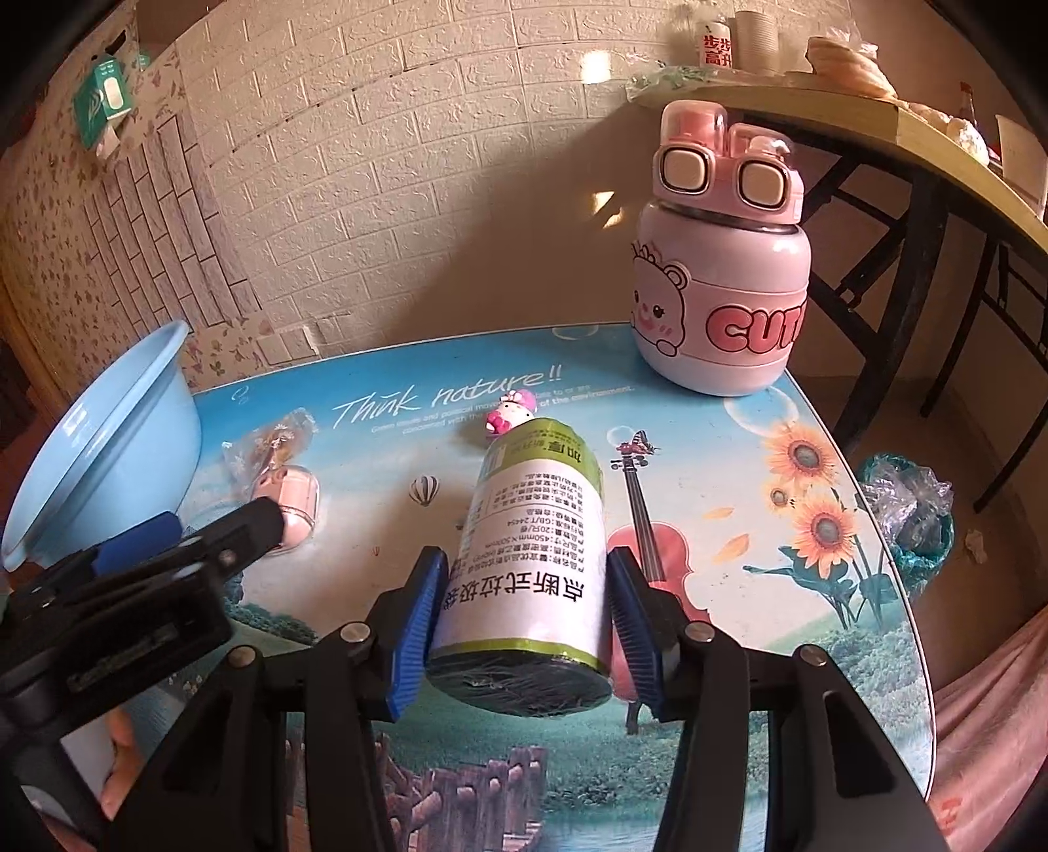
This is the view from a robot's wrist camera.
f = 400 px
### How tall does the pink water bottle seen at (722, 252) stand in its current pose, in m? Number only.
0.147

